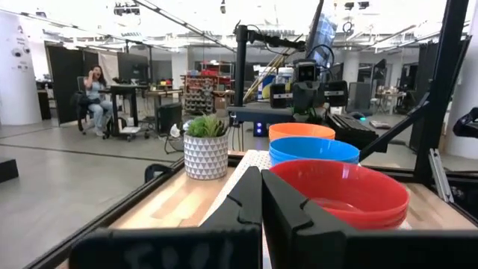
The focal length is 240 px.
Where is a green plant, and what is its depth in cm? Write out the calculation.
Pixel: (208, 126)
Opposite edges: (189, 125), (226, 125)
Size in the image = 226 - 189 = 37 px
Actual size ~ 11.1 cm
Depth = focal length * actual size / size in the image = 240 * 11.1 / 37 = 72.0 cm
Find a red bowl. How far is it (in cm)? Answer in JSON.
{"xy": [370, 197], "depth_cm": 22.5}
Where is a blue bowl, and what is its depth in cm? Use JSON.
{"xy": [294, 149], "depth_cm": 37.4}
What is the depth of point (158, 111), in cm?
390.3
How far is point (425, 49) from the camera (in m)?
4.214
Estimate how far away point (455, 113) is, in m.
3.555
